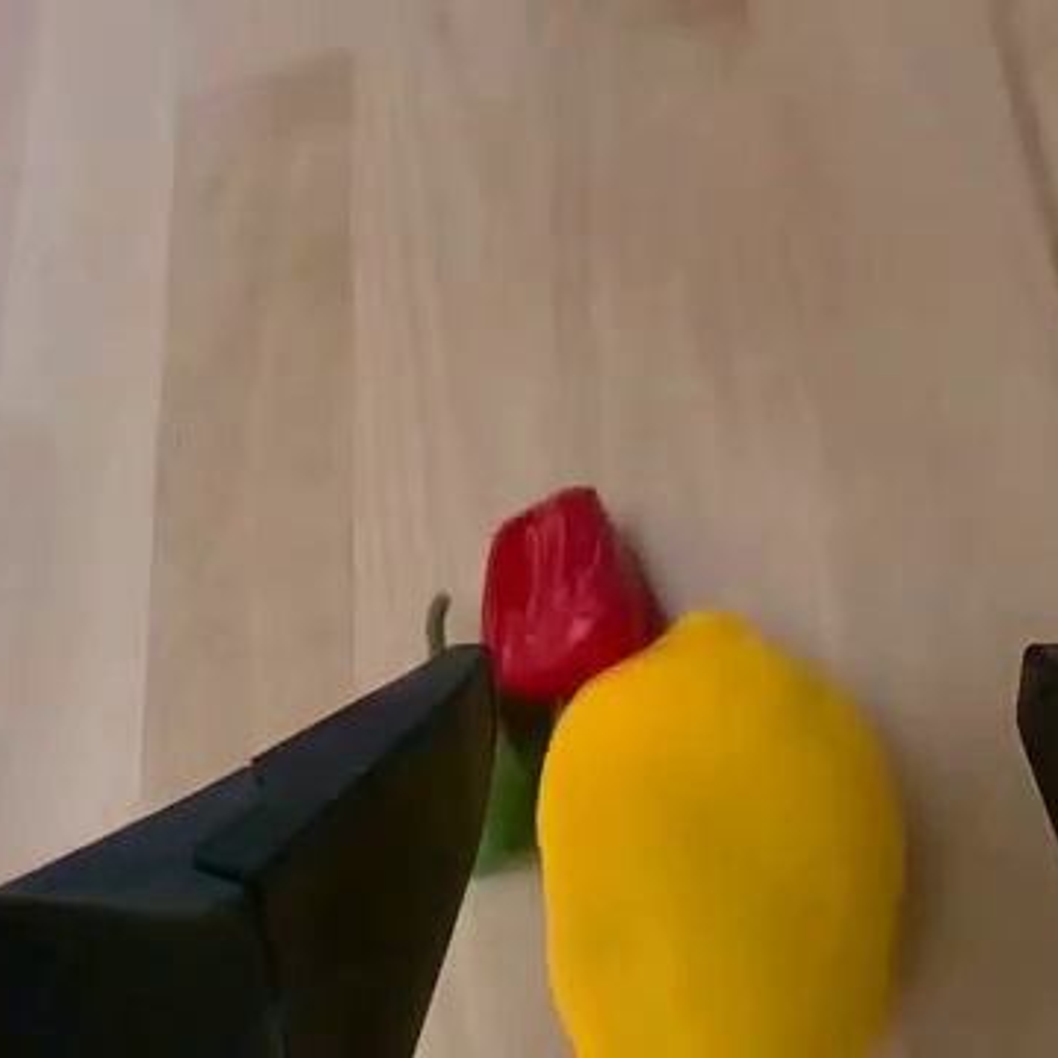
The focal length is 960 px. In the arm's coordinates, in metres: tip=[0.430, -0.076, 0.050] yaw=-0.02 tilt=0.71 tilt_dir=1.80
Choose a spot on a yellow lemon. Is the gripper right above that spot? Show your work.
Yellow lemon: pixel (715, 803)
Going straight down, the gripper lands at: (774, 719)
Gap right in the image ≈ -0.007 m
Gap up in the image ≈ -0.010 m
Image right, in the arm's axes = (cos(yaw), sin(yaw)) = (cos(-0.02), sin(-0.02)) = (1.000, -0.020)
Image up, in the arm's axes = (-sin(yaw), cos(yaw)) = (0.020, 1.000)
Move = gap right × image right + gap up × image up = -0.007 × (1.000, -0.020) + (-0.010) × (0.020, 1.000) = (-0.007, -0.010) m
New position = tip + move = (0.430, -0.076) + (-0.007, -0.010) = (0.423, -0.086) m
Distance to move = √((-0.007)² + (-0.010)²) = 0.012 m
Lined up (within 0.02 m)? 0.012 < 0.02, so yes
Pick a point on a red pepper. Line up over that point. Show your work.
Red pepper: pixel (571, 618)
Going straight down, the gripper lands at: (774, 719)
Gap right in the image ≈ -0.033 m
Gap up in the image ≈ 0.019 m
Image right, in the arm's axes = (cos(yaw), sin(yaw)) = (cos(-0.02), sin(-0.02)) = (1.000, -0.020)
Image up, in the arm's axes = (-sin(yaw), cos(yaw)) = (0.020, 1.000)
Move = gap right × image right + gap up × image up = -0.033 × (1.000, -0.020) + 0.019 × (0.020, 1.000) = (-0.033, 0.020) m
New position = tip + move = (0.430, -0.076) + (-0.033, 0.020) = (0.397, -0.056) m
Distance to move = √((-0.033)² + 0.020²) = 0.039 m
Lined up already (within 0.02 m)? 0.039 ≥ 0.02, so no
